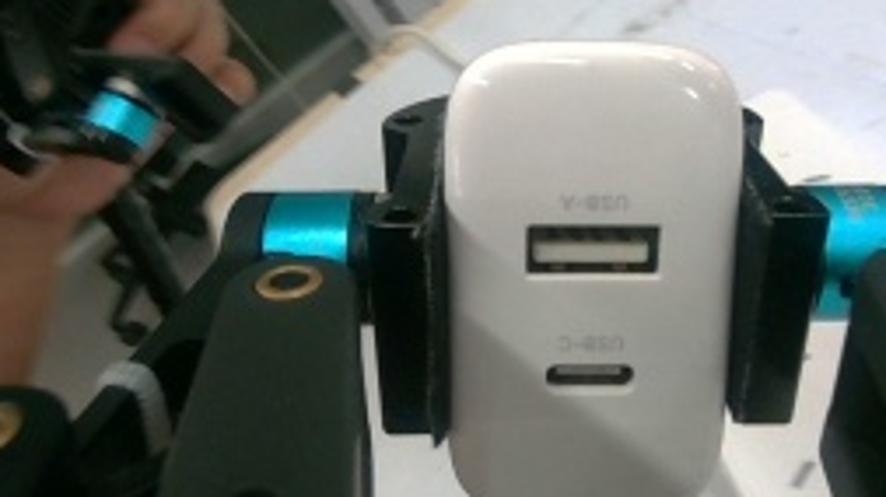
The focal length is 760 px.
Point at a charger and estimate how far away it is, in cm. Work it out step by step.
Position in the image: (597, 281)
Edge pixels: (453, 280), (730, 280)
Apparent size = 730 - 453 = 277 px
True size ≈ 3.2 cm
Distance = focal length * true size / apparent size = 760 * 3.2 / 277 = 8.8 cm
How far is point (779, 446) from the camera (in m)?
0.194
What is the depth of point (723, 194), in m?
0.085
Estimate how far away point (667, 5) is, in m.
0.427
